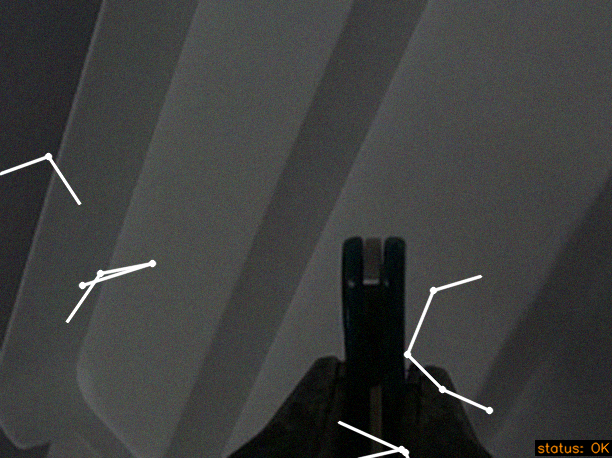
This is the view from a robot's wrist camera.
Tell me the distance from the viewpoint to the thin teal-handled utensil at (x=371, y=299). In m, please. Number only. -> 0.124
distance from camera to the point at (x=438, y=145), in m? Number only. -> 0.254
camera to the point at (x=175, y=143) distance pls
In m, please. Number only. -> 0.320
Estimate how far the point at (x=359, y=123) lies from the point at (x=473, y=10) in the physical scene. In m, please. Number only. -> 0.046
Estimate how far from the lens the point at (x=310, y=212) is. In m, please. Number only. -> 0.278
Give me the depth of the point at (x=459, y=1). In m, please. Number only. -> 0.245
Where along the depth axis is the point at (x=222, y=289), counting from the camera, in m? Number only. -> 0.315
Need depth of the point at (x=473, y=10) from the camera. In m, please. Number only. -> 0.242
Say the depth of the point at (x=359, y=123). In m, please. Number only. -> 0.265
